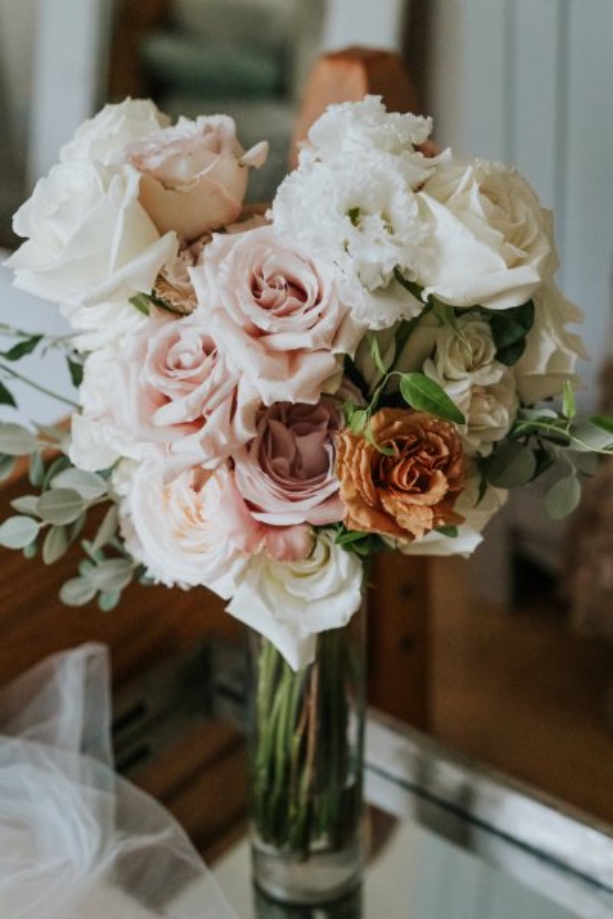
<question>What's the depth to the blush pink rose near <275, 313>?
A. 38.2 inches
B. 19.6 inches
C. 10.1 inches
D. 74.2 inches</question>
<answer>A.</answer>
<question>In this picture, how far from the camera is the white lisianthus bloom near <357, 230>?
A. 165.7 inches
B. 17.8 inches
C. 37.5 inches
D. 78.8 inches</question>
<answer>C.</answer>
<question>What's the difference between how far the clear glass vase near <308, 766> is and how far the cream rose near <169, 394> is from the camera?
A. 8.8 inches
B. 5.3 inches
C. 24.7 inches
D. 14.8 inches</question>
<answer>A.</answer>
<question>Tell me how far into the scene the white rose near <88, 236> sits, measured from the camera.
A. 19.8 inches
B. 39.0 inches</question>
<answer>B.</answer>
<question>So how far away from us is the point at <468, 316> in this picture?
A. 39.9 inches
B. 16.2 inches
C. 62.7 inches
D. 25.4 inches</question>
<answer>A.</answer>
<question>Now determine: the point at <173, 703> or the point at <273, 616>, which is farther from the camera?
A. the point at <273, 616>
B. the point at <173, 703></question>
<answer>B.</answer>
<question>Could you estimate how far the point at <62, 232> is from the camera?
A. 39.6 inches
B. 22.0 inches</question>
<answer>A.</answer>
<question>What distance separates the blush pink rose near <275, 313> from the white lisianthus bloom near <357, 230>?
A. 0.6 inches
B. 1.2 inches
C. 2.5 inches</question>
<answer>C.</answer>
